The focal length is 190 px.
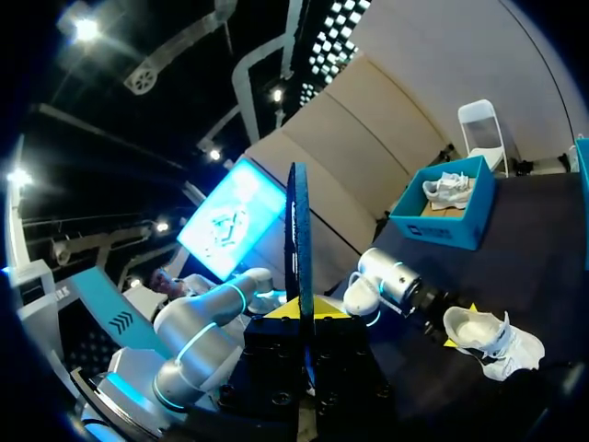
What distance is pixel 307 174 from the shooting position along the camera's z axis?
6.978ft

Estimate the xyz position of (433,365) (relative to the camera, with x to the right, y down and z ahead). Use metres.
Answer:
(0.311, 0.342, 0.308)

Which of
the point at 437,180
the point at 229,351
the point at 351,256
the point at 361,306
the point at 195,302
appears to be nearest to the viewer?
the point at 229,351

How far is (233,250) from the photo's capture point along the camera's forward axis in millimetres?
1732

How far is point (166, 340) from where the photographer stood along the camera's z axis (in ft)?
0.813

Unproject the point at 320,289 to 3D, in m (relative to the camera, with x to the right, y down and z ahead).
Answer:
(0.157, 0.765, 2.261)

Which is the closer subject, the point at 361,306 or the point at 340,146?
the point at 361,306

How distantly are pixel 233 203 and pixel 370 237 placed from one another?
1633 millimetres

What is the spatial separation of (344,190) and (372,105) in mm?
1243

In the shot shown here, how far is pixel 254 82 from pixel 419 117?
156.00 inches

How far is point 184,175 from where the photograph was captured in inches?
167.07

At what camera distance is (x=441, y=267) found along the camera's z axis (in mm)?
515

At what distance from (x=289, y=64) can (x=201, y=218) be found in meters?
4.916

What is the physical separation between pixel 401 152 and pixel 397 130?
0.316 m

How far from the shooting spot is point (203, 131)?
12.976ft

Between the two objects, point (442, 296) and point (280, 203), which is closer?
point (442, 296)

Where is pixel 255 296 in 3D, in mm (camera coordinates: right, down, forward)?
(-181, 244, 623)

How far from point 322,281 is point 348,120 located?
205.7 centimetres

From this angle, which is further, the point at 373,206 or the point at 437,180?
the point at 373,206

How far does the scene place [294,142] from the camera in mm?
2239

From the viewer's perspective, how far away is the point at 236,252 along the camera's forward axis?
1.741 meters

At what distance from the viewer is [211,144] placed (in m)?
4.450

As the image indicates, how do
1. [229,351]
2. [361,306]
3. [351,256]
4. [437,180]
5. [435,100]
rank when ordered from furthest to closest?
[351,256] > [435,100] > [437,180] > [361,306] > [229,351]
